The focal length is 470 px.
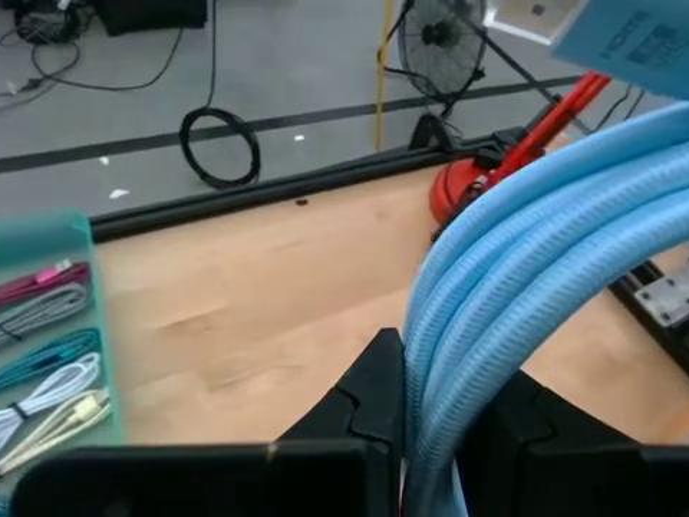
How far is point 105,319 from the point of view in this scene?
1.419 feet

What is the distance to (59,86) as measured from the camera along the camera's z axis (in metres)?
2.118

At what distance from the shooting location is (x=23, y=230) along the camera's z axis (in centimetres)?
42.8

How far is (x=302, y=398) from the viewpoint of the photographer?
416 millimetres

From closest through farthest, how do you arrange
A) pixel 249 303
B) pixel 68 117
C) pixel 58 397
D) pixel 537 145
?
pixel 58 397 < pixel 249 303 < pixel 537 145 < pixel 68 117

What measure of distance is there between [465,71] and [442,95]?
0.684 feet

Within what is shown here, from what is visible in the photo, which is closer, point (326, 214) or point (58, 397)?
point (58, 397)

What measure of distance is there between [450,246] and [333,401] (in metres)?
0.038

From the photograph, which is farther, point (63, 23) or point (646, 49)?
point (63, 23)

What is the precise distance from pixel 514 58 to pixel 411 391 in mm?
3359

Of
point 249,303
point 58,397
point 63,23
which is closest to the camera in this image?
point 58,397

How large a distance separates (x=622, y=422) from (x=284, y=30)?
2805 mm

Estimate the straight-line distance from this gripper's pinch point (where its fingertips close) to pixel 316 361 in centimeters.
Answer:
34.4

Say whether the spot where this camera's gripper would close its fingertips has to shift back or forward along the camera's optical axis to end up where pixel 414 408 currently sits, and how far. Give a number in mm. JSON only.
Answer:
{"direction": "back", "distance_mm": 26}

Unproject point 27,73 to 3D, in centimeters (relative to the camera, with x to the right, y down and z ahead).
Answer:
(-139.1, -81.3, 214.0)

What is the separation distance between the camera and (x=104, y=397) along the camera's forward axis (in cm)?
38.7

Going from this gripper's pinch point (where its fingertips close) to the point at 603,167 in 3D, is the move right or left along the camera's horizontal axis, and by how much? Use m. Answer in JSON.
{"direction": "right", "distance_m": 0.028}

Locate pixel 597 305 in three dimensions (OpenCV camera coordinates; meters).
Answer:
(0.309, 0.057, 0.543)

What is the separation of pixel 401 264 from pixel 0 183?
5.888ft

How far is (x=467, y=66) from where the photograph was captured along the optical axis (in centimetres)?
214.3

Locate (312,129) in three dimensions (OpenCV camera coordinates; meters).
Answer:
(-0.148, -0.604, 2.209)

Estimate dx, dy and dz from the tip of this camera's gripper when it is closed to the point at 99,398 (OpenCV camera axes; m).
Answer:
(-0.215, 0.093, 0.278)

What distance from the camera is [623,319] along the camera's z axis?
1.759 feet

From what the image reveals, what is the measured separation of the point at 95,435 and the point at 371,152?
193.7cm

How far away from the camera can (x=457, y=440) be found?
0.074 m

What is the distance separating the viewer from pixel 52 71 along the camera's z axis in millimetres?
2182

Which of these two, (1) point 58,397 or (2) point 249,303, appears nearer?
(1) point 58,397
